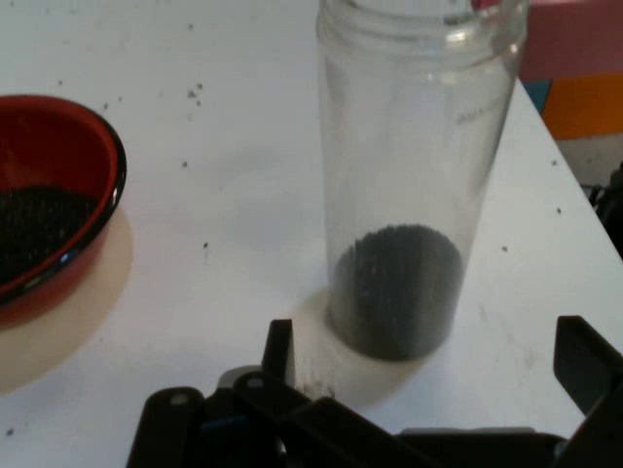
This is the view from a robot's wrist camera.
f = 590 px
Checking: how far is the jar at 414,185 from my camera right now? That's 194 millimetres.
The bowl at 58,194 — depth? Close to 354 millimetres.
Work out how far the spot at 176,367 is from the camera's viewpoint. Looks like 293 millimetres.
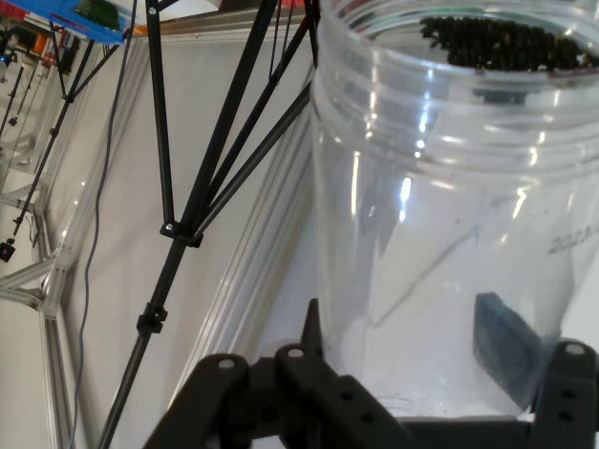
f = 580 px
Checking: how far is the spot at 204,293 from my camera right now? That's 1398 millimetres.
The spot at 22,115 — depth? Close to 5052 millimetres.
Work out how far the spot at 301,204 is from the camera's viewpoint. Looks like 1067 millimetres.
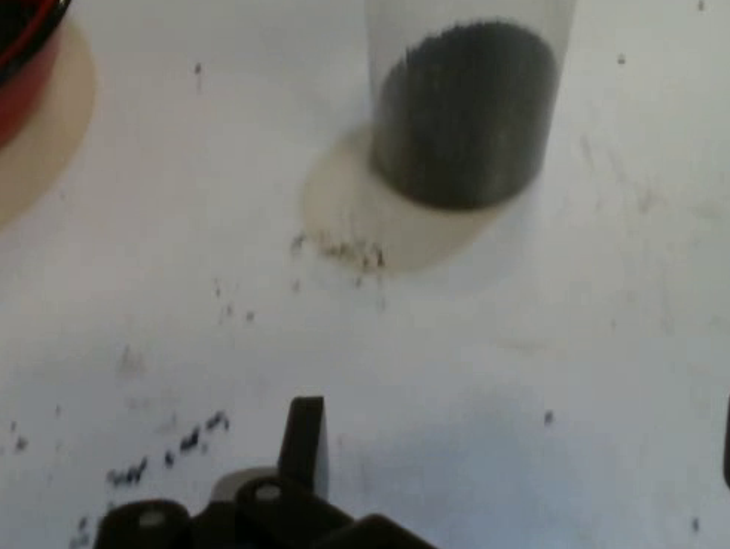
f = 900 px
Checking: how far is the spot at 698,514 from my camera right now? That's 264 millimetres.
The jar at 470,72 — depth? Close to 262 millimetres.
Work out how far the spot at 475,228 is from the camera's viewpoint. Looks like 319 millimetres.
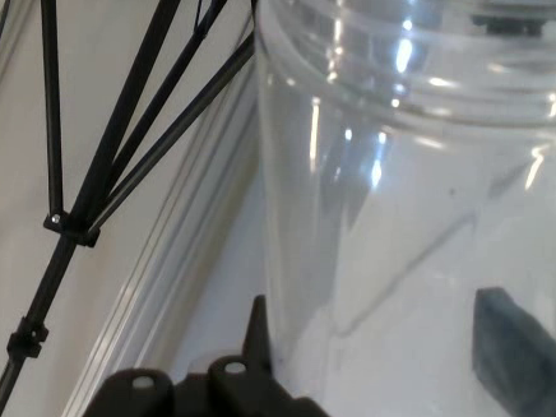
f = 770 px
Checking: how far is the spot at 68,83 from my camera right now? That's 1997 millimetres.
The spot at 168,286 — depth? Close to 1104 millimetres.
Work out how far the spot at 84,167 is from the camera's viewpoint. Looks like 1736 millimetres.
